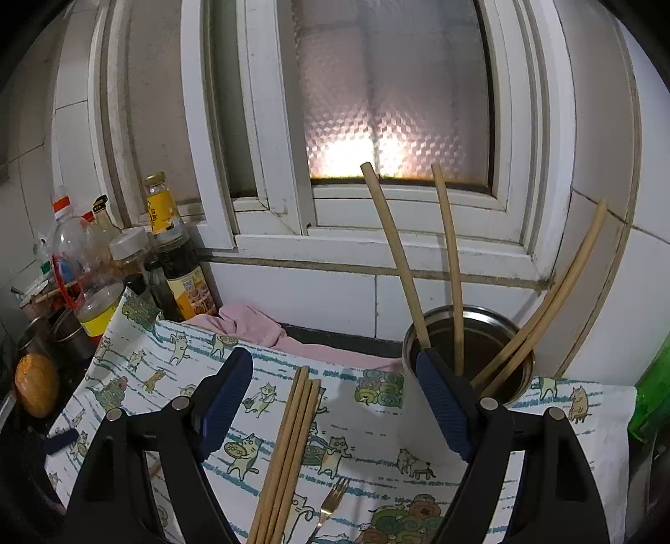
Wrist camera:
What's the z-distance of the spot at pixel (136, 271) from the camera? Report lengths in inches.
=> 13.1 inches
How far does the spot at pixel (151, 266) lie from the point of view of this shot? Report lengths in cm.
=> 32.4 centimeters
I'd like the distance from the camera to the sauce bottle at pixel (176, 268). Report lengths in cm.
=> 30.3 centimeters
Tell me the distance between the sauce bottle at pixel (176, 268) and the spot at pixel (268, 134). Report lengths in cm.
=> 21.1 centimeters
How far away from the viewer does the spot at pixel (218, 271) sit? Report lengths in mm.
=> 354 millimeters
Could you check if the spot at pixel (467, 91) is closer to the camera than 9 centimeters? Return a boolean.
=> false
